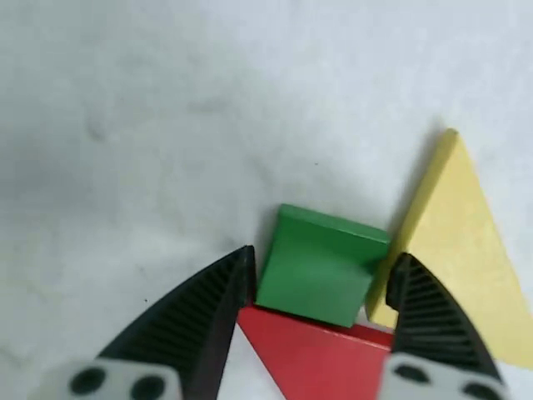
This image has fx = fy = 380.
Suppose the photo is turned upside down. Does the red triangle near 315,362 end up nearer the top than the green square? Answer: yes
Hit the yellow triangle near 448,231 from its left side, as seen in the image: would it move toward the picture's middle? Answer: no
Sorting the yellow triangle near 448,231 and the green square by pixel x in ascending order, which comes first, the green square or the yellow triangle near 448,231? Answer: the green square
